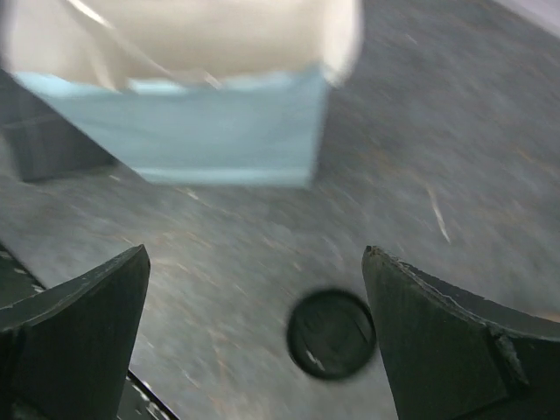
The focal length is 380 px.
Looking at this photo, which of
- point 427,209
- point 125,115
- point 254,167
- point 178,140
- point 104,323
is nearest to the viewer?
point 104,323

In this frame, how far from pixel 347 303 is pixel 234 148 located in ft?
0.590

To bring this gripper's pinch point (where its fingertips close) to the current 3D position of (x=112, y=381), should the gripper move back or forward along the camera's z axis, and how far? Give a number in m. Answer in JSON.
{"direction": "back", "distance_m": 0.041}

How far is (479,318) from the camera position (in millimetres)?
80

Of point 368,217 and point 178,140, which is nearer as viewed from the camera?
point 178,140

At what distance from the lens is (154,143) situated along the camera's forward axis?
32.9 cm

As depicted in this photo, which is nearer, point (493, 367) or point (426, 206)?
point (493, 367)

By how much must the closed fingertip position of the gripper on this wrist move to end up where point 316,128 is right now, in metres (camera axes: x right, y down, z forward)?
(0.040, -0.085, 0.167)

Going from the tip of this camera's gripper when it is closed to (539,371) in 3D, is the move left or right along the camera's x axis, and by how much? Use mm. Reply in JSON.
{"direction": "right", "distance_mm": 49}

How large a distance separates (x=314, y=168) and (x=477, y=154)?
0.691 feet

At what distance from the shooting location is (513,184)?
49.2 cm

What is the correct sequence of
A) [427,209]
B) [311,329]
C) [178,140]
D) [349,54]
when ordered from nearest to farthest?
1. [349,54]
2. [178,140]
3. [311,329]
4. [427,209]

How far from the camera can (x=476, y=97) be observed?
520 millimetres

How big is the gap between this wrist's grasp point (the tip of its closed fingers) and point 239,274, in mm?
326

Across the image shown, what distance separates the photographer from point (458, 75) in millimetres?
528

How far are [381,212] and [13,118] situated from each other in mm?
493

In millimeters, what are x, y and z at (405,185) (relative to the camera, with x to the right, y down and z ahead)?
(160, -32, 492)

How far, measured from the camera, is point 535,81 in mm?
525

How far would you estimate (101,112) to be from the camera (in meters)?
0.267

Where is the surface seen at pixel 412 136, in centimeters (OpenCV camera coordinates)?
(17.4, -9.6, 50.7)

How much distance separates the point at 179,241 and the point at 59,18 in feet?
0.920

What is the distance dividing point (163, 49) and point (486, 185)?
414 millimetres

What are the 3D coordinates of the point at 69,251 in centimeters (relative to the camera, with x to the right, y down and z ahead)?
(-27.2, 5.4, 47.2)

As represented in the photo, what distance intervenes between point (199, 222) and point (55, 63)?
25.6 cm

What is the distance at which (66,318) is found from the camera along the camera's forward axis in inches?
3.26

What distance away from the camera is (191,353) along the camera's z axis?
444 mm

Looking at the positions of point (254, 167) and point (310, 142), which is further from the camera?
point (254, 167)
